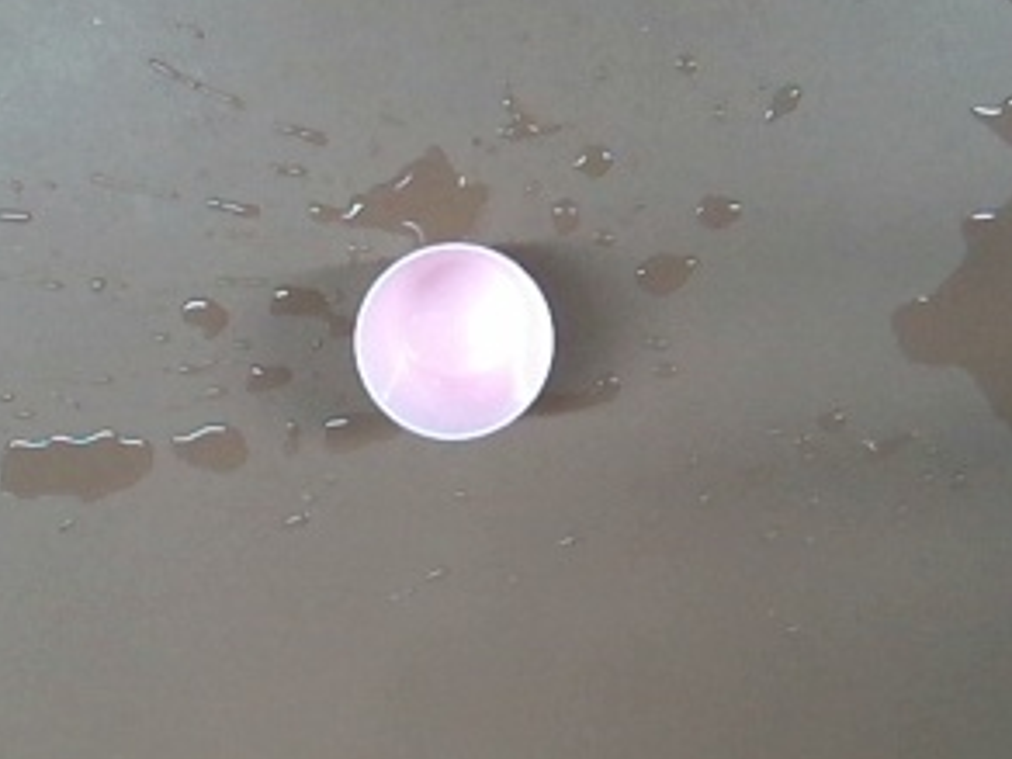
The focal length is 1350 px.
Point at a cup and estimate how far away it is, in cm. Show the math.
Position in the image: (455, 341)
Edges: (355, 343), (552, 343)
Apparent size = 552 - 355 = 197 px
True size ~ 8.0 cm
Depth = focal length * true size / apparent size = 1350 * 8.0 / 197 = 54.8 cm
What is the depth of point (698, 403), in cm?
61.0
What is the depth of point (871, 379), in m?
0.605
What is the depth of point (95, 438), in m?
0.622
